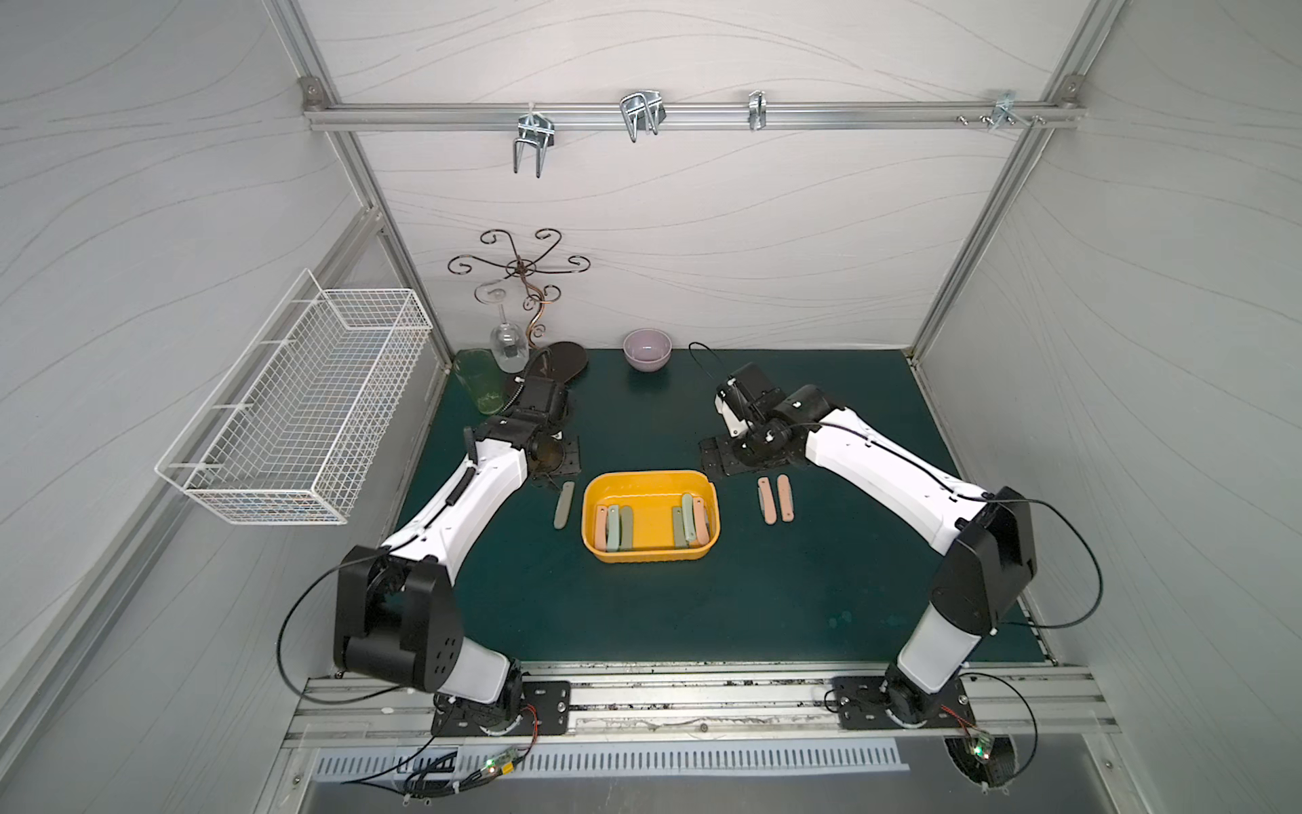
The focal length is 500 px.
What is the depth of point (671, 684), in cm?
78.3
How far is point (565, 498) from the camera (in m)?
0.98
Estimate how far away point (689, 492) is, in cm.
98.4
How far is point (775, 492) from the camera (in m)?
0.99
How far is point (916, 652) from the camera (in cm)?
62.4
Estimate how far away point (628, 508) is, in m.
0.97
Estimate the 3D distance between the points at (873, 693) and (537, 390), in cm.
68.1
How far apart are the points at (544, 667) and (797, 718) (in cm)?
40.6
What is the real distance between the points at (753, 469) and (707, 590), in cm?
28.3
